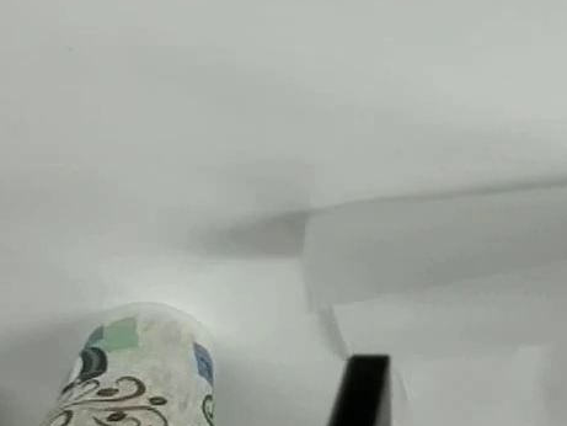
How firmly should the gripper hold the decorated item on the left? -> gently, to avoid crushing it
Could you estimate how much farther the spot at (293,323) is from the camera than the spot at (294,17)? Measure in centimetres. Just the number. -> 8
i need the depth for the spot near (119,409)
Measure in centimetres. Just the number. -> 38
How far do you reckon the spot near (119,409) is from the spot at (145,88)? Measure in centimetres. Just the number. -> 13
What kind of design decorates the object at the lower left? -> dark swirls with coloured patches
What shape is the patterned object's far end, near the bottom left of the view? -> It is rounded, curving like the edge of a cylinder or cup.
